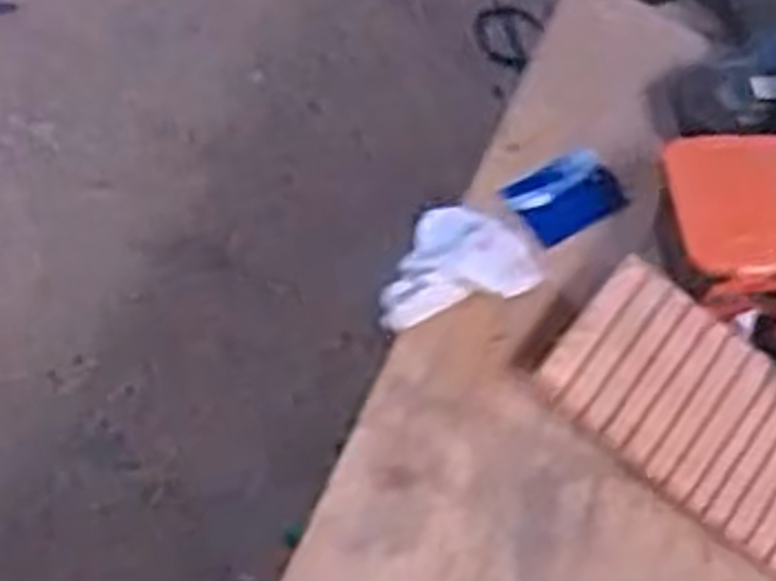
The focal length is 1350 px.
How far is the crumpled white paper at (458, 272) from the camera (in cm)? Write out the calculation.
Edges: (378, 299), (536, 251)
True size ≈ 8.9 cm
Apparent size = √((536 − 378)² + (299 − 251)²) = 165 px
Depth = focal length × true size ÷ apparent size = 1350 × 8.9 ÷ 165 = 72.8 cm
